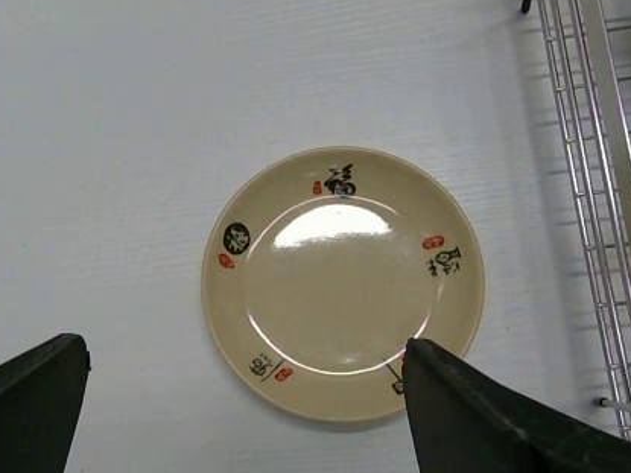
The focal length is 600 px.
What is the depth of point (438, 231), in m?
0.33
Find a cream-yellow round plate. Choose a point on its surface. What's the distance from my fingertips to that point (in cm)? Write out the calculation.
Where the fingertips would meet: pixel (240, 351), depth ≈ 14.9 cm
Cream-yellow round plate: pixel (342, 254), depth ≈ 33.9 cm
Forward = object depth - fingertip depth = 33.9 - 14.9 = 19.0 cm
Right of the fingertips ≈ 5.1 cm
Down from the fingertips ≈ -3.3 cm
Total distance = √(forward² + right² + down²) = √(19.0² + 5.1² + (-3.3)²) = 19.9 cm
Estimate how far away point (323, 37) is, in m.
0.36
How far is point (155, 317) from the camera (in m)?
0.35
